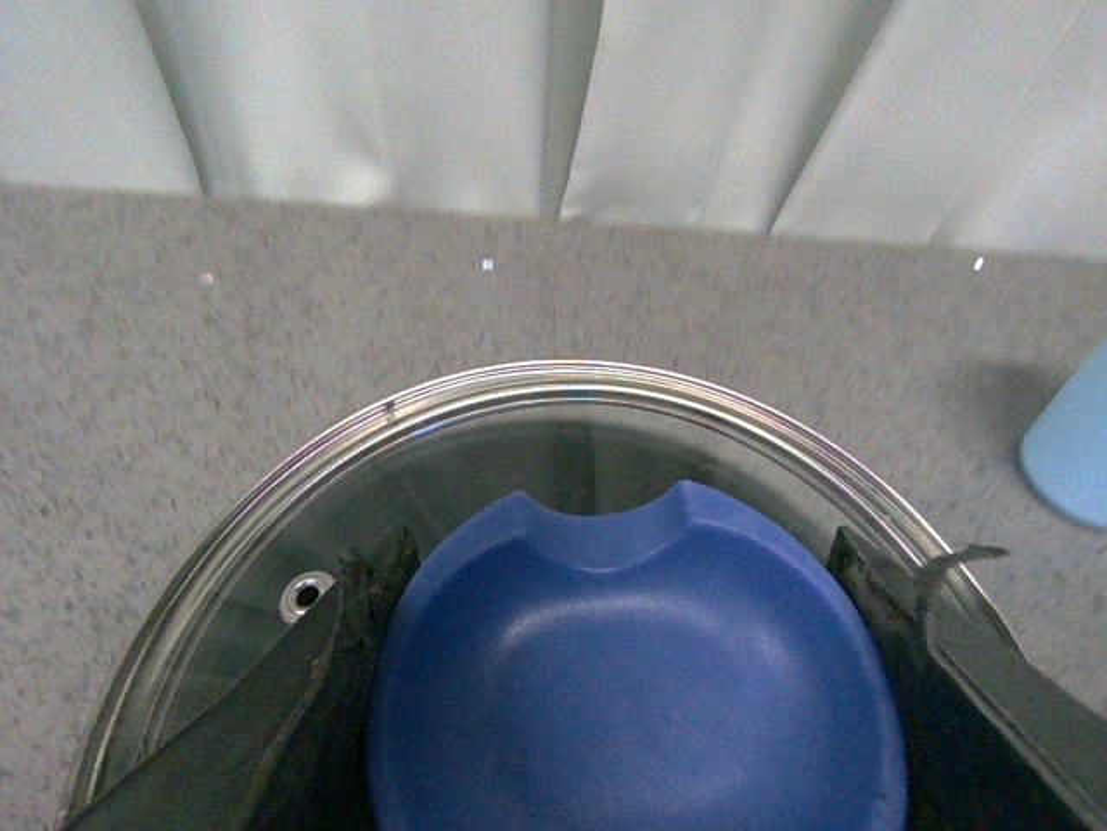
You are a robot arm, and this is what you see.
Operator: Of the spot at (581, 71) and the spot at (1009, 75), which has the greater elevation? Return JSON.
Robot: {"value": "spot at (1009, 75)"}
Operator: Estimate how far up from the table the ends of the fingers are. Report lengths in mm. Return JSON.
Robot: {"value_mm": 149}
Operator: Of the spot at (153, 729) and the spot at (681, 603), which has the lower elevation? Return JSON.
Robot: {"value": "spot at (153, 729)"}
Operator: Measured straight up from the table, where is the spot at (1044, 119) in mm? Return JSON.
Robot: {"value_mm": 79}
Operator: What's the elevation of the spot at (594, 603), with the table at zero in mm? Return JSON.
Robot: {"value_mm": 158}
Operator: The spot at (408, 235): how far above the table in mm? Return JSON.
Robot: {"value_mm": 0}
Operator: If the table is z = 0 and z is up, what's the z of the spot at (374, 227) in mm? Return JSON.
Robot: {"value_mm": 0}
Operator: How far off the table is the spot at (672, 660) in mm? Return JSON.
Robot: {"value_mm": 157}
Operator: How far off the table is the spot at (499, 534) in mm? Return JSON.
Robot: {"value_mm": 164}
